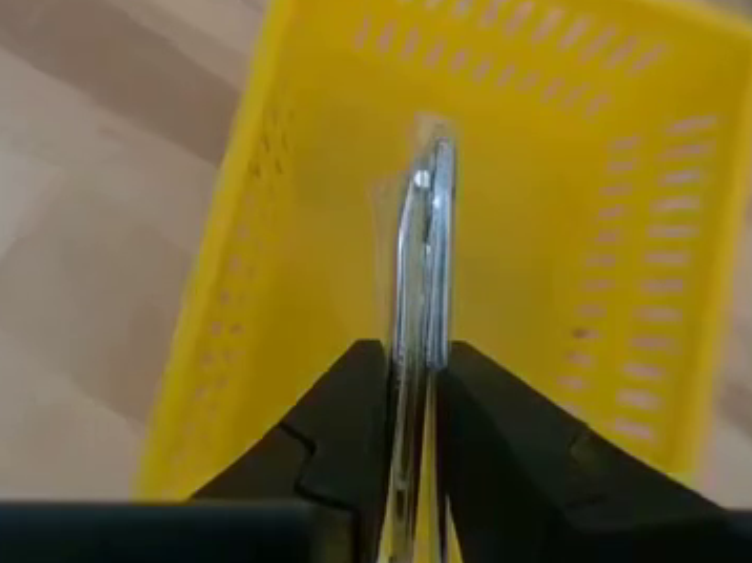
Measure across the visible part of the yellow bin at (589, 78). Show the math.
Actual size ≈ 11.1 cm
Edge pixels: (218, 186), (724, 319)
Size in the image = √((724 − 218)² + (319 − 186)²) = 523 px
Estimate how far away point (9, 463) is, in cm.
18.0
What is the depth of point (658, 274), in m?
0.17
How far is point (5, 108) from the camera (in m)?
0.19
